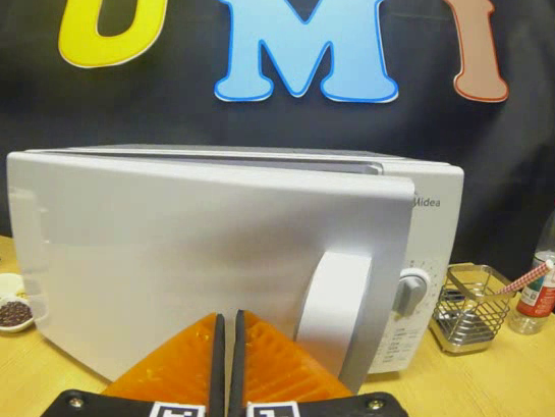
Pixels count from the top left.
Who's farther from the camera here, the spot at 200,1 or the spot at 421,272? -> The spot at 200,1.
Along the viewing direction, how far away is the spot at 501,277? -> Approx. 36.2 cm.
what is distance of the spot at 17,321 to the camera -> Approx. 29.2 cm.
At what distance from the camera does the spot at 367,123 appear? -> Approx. 56.9 cm.
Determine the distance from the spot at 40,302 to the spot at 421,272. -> Approx. 33.0 cm.
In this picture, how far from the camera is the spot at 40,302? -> Approx. 23.7 cm.
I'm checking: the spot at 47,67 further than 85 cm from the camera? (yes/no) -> No.
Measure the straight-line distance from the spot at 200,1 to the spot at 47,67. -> Approx. 38.0 cm.
